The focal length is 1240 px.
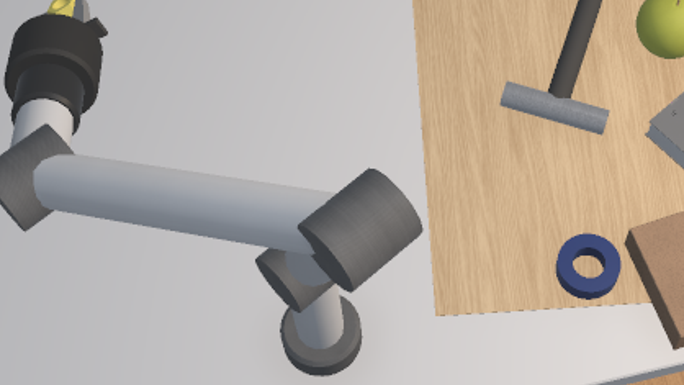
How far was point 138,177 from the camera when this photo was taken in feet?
2.946

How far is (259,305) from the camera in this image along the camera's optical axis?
1.209 meters

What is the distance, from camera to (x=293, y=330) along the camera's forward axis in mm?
1158

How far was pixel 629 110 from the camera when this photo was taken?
1.281 m

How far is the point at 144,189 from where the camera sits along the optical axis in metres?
0.890

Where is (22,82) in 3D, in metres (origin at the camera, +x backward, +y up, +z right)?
(-1.025, 0.088, -0.256)

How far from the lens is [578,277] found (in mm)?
1180

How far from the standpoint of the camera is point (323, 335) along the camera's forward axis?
1116mm

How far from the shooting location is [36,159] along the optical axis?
0.942 meters

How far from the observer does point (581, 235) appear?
3.937 ft
